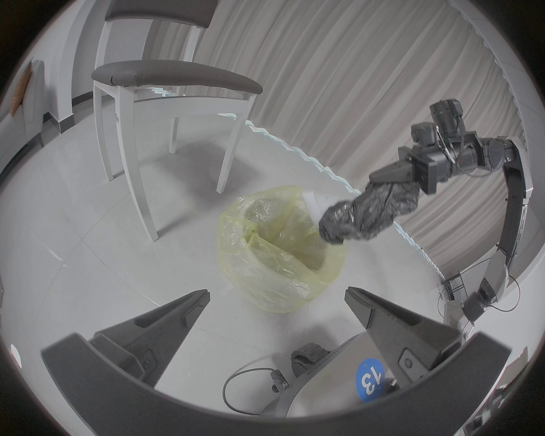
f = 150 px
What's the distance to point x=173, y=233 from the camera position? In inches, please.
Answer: 17
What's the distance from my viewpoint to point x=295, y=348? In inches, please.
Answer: 15
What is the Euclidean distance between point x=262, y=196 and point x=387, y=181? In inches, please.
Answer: 10
